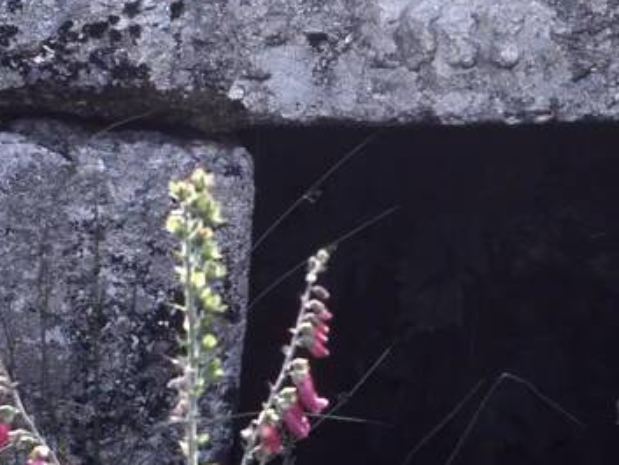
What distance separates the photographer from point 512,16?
140 inches

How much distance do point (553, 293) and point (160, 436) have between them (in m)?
1.01

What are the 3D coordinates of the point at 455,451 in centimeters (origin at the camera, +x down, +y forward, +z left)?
(46, 403, -31)

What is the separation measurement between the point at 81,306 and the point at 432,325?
789 millimetres

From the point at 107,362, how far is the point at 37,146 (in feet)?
1.39

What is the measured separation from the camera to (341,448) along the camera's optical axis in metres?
4.19

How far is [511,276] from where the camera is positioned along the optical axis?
13.8 ft

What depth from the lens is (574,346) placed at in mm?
4180

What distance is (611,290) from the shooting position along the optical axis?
13.8 feet

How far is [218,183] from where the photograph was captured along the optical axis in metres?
3.62

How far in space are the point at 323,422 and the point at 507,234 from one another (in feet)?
1.87

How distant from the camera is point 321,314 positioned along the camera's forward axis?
8.72 feet

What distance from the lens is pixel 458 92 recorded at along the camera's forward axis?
3.57 m

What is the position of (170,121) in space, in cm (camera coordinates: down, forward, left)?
(-21, 366, 26)

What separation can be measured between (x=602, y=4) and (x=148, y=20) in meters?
0.85

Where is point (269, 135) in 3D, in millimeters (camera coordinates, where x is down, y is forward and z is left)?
(-215, 4271, 89)

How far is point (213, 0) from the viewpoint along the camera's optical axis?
11.7ft

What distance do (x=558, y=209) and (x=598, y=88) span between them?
2.08 ft
